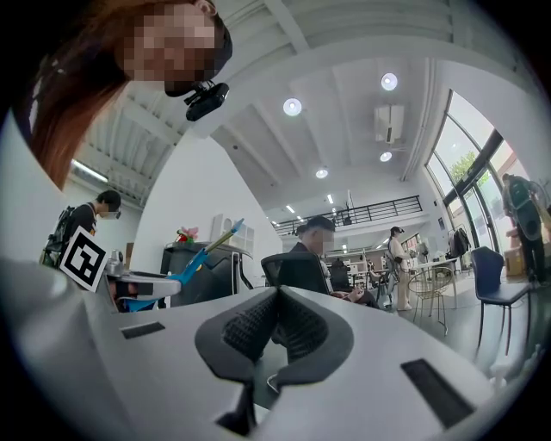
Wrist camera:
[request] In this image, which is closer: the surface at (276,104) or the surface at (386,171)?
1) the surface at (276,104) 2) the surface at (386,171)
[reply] 1)
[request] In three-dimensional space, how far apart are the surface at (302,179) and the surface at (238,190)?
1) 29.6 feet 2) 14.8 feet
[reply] 2)
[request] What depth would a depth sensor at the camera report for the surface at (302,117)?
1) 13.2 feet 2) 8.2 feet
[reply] 1)
